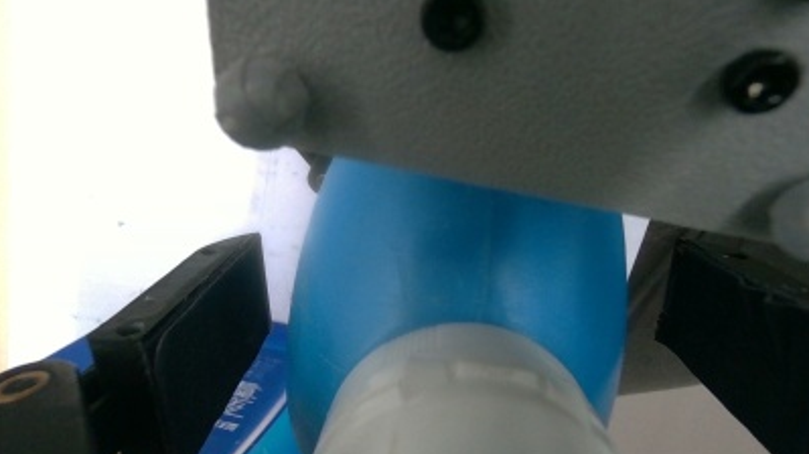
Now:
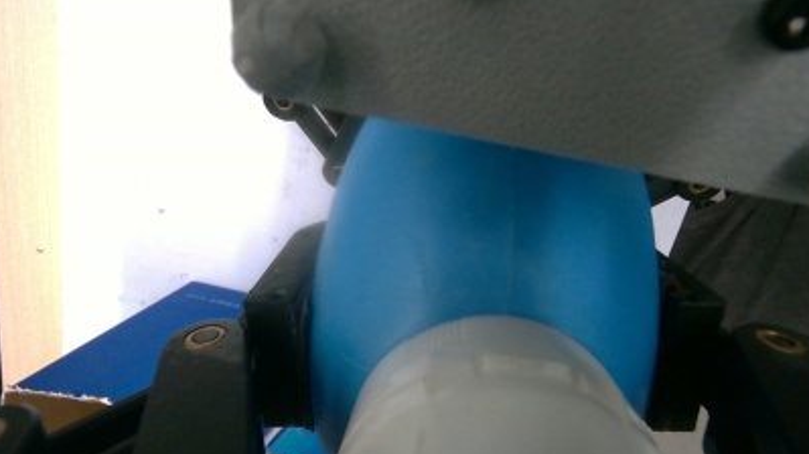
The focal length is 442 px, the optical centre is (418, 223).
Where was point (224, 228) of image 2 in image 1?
[188, 241]
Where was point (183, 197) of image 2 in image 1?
[145, 210]
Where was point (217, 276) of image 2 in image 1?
hidden
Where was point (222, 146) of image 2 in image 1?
[187, 158]
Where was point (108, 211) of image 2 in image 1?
[63, 224]
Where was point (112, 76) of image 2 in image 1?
[70, 83]
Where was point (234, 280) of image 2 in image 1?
hidden
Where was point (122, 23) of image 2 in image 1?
[82, 29]
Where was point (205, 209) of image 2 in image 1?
[169, 222]
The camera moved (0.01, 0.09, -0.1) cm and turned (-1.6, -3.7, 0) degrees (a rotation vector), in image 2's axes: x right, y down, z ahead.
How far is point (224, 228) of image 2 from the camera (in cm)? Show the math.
Same point in image 1: (188, 241)
Lens distortion: small
Corrected for the turn = (188, 241) rotated by (1.6, 3.7, 0) degrees = (223, 228)
Parallax in x = 223 - 224 = -1 px, too small to triangulate
Depth by eye ~ 37.3 cm
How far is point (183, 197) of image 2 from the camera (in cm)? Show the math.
Same point in image 1: (145, 210)
Lens distortion: small
Corrected for the turn = (145, 210) rotated by (1.6, 3.7, 0) degrees = (183, 198)
Parallax in y = 198 - 197 = 1 px, too small to triangulate
Depth by eye ~ 36.9 cm
